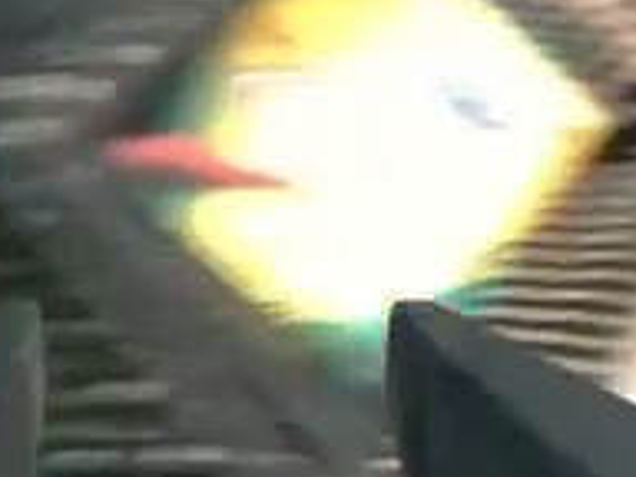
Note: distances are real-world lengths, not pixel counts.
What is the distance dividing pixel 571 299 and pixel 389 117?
0.057 m

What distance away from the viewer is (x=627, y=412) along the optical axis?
86mm

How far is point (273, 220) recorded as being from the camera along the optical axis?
0.206 m

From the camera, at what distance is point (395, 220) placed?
8.69 inches

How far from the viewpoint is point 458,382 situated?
0.095 m

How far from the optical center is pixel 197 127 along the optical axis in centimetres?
20.0

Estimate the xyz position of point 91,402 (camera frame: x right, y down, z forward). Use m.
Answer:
(-0.045, 0.032, 0.208)

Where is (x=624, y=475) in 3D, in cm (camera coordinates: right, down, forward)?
(1.9, 1.5, 7.6)

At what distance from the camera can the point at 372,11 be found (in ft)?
0.780

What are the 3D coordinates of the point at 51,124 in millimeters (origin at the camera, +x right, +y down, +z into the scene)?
(-44, -19, 172)

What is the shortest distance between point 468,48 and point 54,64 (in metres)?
0.107

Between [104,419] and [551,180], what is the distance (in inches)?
4.47

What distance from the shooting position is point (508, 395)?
0.089 metres

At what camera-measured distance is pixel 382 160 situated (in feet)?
0.740

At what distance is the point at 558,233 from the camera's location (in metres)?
0.255
